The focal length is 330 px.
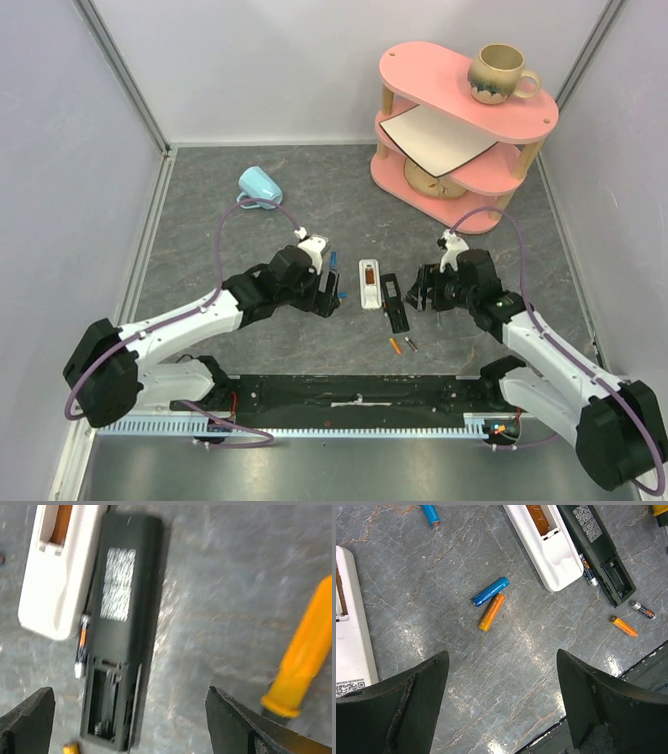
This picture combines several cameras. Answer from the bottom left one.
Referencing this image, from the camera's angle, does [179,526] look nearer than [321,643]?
No

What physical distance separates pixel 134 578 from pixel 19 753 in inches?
4.83

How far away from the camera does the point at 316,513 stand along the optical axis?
17.6 cm

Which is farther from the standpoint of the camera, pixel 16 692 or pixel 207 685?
pixel 16 692

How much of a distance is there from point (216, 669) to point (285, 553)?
73 millimetres

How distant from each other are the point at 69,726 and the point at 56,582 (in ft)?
0.343

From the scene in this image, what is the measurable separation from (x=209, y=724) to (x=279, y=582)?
8.5 cm

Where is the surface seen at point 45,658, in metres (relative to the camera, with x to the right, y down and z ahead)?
(-0.090, 0.022, 0.239)

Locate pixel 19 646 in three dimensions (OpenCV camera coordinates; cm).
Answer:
(-11.5, 1.3, 24.8)

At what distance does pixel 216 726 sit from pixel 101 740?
104 mm

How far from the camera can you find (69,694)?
0.233 meters

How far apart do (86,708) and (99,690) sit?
1.7 centimetres

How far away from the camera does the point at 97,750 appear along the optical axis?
0.743 feet

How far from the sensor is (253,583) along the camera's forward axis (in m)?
0.187

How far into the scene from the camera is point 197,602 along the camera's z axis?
0.198m

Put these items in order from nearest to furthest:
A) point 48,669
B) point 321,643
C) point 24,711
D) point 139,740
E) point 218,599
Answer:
point 24,711 → point 321,643 → point 218,599 → point 139,740 → point 48,669

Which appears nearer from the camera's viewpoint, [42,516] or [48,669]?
[42,516]

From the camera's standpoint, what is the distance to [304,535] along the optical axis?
17.8 centimetres

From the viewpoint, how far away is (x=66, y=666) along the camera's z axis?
0.233 m

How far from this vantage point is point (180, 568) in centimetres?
20.1

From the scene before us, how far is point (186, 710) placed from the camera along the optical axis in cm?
20.3

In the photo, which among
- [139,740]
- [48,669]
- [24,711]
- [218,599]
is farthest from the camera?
[48,669]

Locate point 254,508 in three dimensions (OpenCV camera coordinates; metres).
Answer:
(0.047, -0.065, 0.186)
